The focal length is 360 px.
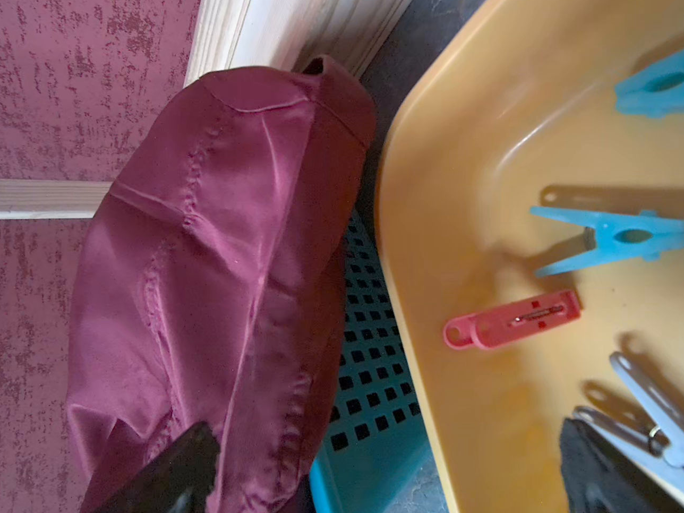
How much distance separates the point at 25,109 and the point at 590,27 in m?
0.766

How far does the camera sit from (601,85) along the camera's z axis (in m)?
0.126

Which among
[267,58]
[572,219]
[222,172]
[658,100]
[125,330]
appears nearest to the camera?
[658,100]

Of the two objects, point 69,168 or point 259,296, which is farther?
point 69,168

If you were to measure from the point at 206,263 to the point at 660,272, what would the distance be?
0.613ft

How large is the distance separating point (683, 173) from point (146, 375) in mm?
288

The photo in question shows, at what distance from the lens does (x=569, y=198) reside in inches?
5.57

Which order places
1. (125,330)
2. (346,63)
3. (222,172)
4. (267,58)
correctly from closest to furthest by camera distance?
1. (222,172)
2. (125,330)
3. (346,63)
4. (267,58)

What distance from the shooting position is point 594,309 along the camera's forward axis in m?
0.137

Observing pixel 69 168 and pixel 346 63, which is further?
pixel 69 168

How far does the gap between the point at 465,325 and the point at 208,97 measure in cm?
16.7

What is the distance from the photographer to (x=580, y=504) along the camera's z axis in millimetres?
82

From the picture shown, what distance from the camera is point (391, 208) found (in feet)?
0.510

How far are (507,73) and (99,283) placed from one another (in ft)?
0.800

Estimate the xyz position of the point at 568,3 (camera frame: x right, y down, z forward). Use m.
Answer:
(0.070, -0.073, 0.099)

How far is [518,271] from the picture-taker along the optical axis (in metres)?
0.163

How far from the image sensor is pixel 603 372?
0.446ft

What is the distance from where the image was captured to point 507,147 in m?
0.158

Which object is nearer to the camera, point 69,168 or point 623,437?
point 623,437

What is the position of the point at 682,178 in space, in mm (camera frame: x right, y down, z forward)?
(118, -25, 109)

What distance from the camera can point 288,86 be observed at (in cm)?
15.2

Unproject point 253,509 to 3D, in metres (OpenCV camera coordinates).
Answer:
(-0.028, 0.077, 0.126)

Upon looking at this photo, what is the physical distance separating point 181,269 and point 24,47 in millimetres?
533
